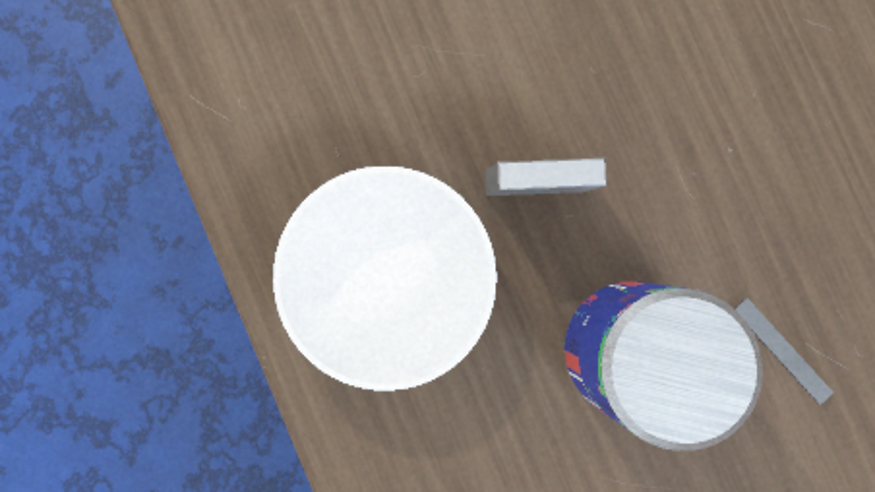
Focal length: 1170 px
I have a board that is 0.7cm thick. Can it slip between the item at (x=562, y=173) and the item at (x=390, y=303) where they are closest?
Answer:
yes
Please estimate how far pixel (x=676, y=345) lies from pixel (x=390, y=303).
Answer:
16.9cm
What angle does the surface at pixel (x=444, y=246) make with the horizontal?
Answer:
51 degrees
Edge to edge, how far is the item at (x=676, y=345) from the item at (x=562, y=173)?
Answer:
5.3cm
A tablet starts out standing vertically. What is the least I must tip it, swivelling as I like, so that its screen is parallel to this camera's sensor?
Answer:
87 degrees
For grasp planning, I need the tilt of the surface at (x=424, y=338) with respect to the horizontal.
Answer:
53 degrees
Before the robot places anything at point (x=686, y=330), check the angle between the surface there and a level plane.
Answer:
0 degrees
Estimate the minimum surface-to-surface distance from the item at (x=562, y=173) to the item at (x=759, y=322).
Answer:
10.4cm
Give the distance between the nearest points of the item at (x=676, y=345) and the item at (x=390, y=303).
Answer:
4.7cm
